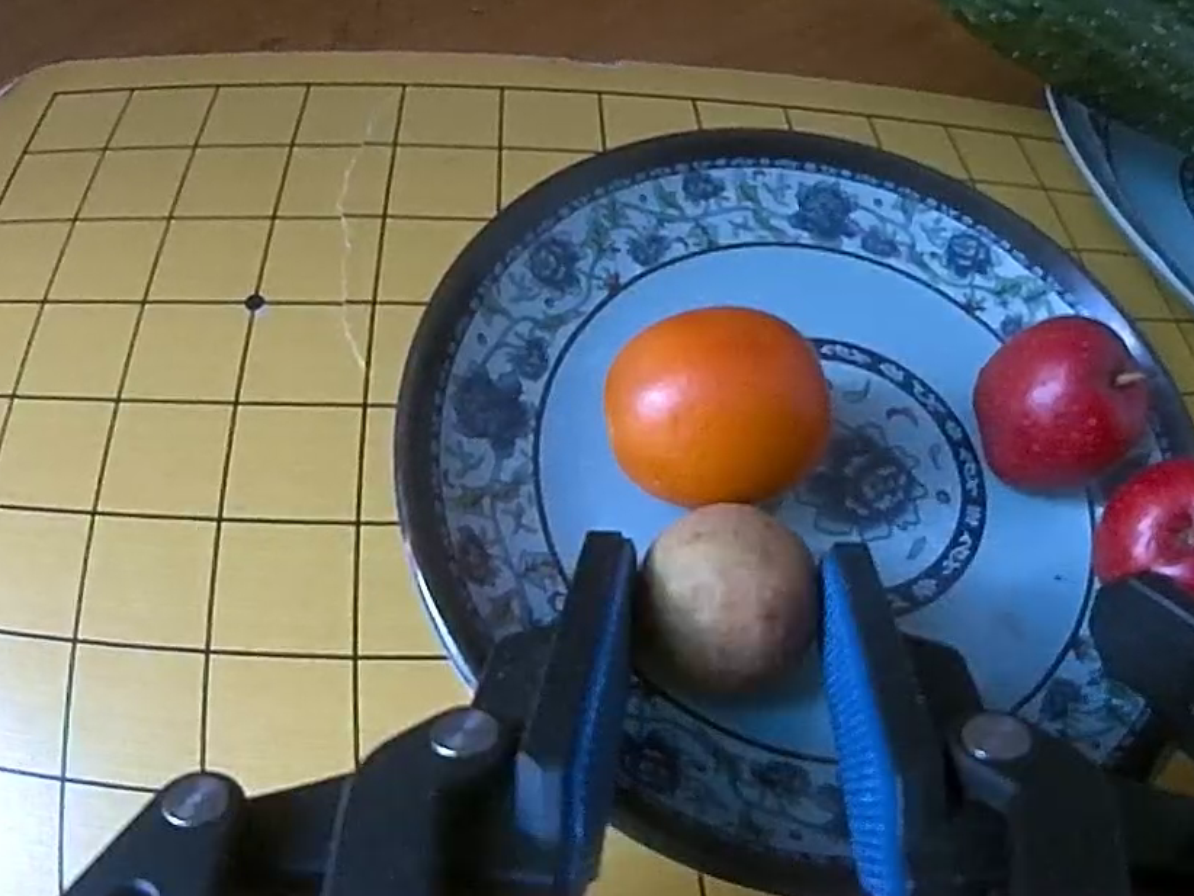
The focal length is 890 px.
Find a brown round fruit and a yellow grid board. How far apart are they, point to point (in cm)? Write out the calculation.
Brown round fruit: pixel (728, 606), depth ≈ 11.1 cm
Yellow grid board: pixel (106, 540), depth ≈ 11.7 cm
Gap across the image ≈ 10.1 cm
Depth gap = 11.7 − 11.1 = 0.6 cm
Distance = √(gap across the image² + depth gap²) = √(10.1² + 0.6²) = 10.1 cm
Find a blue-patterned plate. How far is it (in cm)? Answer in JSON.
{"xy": [905, 272], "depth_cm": 18.7}
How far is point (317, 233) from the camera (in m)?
0.165
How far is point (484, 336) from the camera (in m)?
0.146
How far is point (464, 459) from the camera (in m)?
0.132
